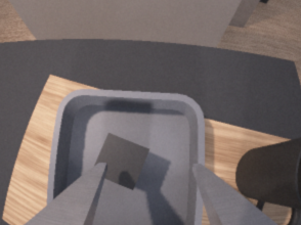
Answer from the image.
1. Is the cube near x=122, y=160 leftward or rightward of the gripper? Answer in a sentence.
With the gripper as reference, the cube near x=122, y=160 sits to the left.
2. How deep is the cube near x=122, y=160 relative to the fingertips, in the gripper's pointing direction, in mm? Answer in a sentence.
Only counting the approach direction, the cube near x=122, y=160 is forward of the fingertip plane by 22 millimetres.
